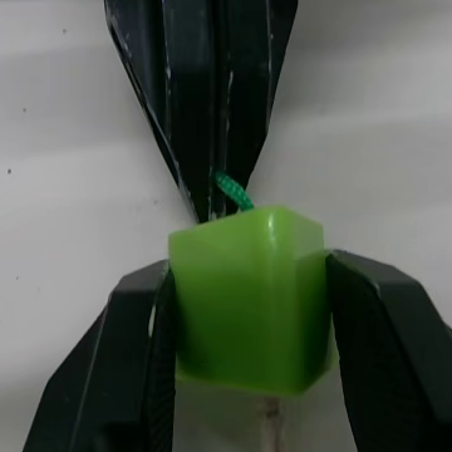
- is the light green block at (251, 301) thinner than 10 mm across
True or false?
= False
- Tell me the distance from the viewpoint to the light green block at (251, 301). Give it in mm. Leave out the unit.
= 81
